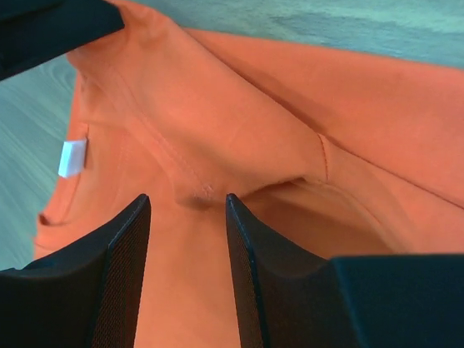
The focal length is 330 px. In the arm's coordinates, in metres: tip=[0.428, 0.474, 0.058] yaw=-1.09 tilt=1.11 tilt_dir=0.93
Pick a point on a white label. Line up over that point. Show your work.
White label: at (74, 149)
Spot straight below the gripper: (215, 199)
Gap right in the image ≈ -0.131 m
Gap up in the image ≈ 0.034 m
Image right, in the arm's axes = (cos(yaw), sin(yaw)) = (cos(-1.09), sin(-1.09)) = (0.462, -0.887)
Image up, in the arm's axes = (-sin(yaw), cos(yaw)) = (0.887, 0.462)
Move = gap right * image right + gap up * image up = -0.131 * (0.462, -0.887) + 0.034 * (0.887, 0.462) = (-0.030, 0.132) m
New position = tip + move = (0.428, 0.474) + (-0.030, 0.132) = (0.398, 0.606) m
Distance to move = sqrt((-0.030)^2 + 0.132^2) = 0.135 m
Lined up before moving (within 0.02 m)? 0.135 >= 0.02, so no
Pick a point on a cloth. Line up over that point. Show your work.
Cloth: at (185, 128)
Spot straight below the gripper: (215, 199)
Gap right in the image ≈ -0.009 m
Gap up in the image ≈ 0.036 m
Image right, in the arm's axes = (cos(yaw), sin(yaw)) = (cos(-1.09), sin(-1.09)) = (0.462, -0.887)
Image up, in the arm's axes = (-sin(yaw), cos(yaw)) = (0.887, 0.462)
Move = gap right * image right + gap up * image up = -0.009 * (0.462, -0.887) + 0.036 * (0.887, 0.462) = (0.028, 0.025) m
New position = tip + move = (0.428, 0.474) + (0.028, 0.025) = (0.456, 0.499) m
Distance to move = sqrt(0.028^2 + 0.025^2) = 0.038 m
Lined up before moving (within 0.02 m)? 0.038 >= 0.02, so no
